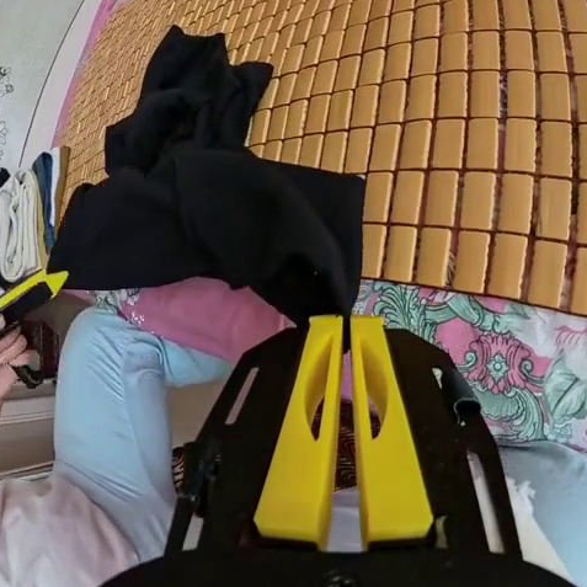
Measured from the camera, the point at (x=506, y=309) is 168 millimetres away.
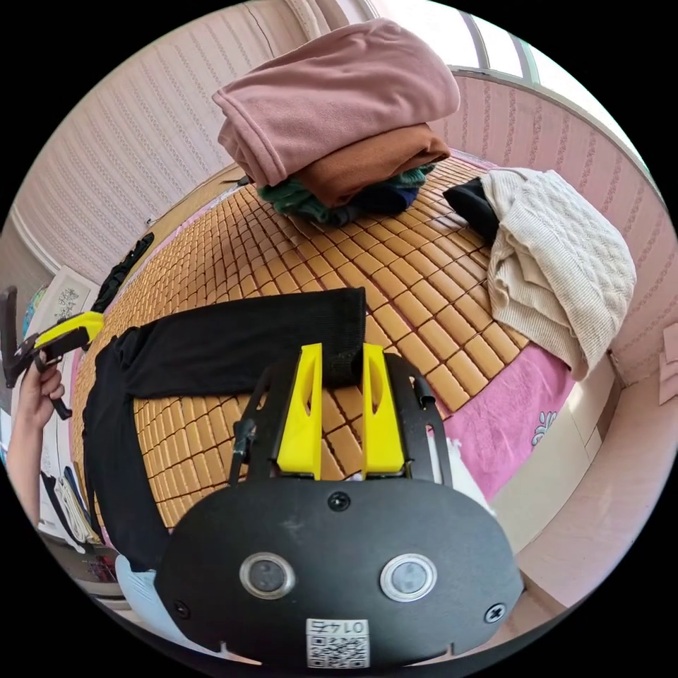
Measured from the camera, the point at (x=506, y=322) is 142 millimetres away.
